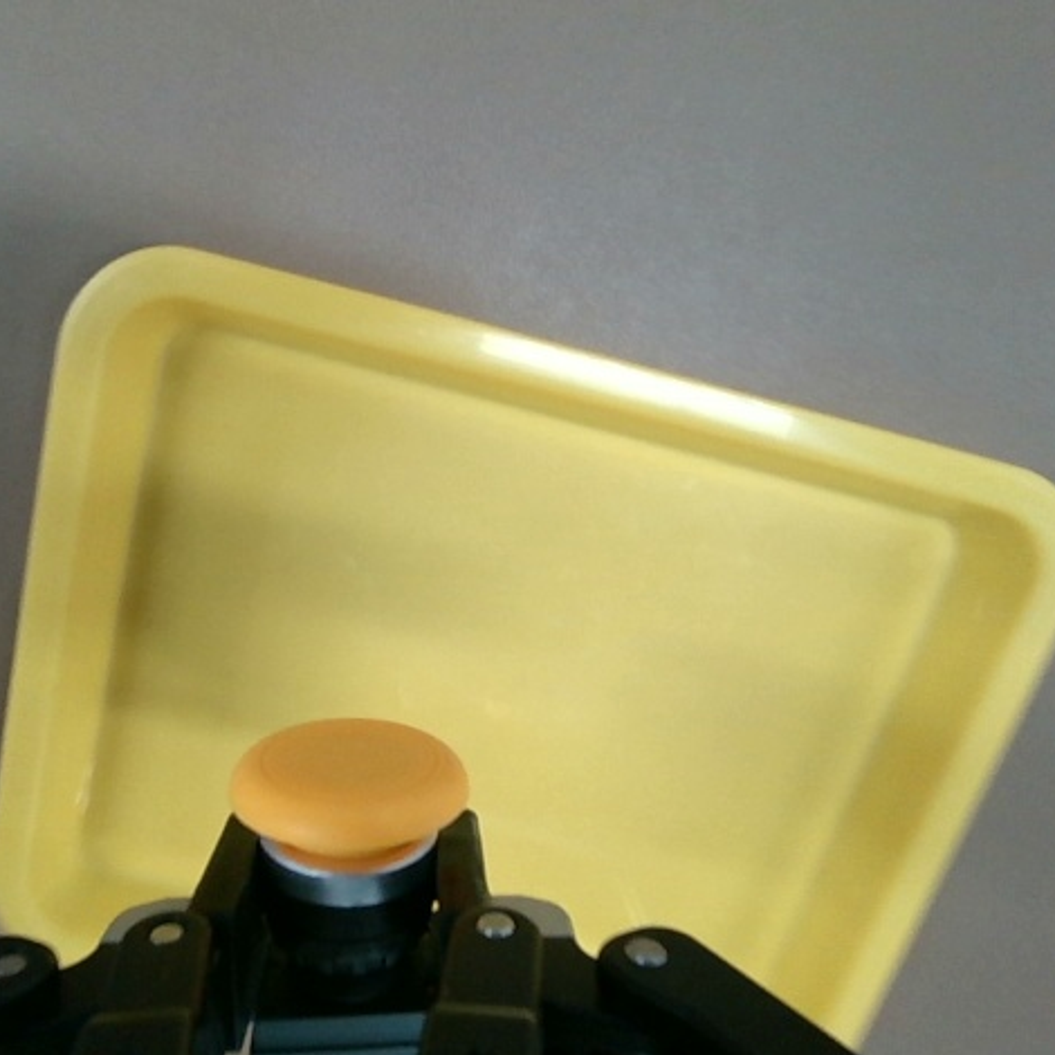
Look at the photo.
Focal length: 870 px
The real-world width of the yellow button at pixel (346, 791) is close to 4 centimetres.
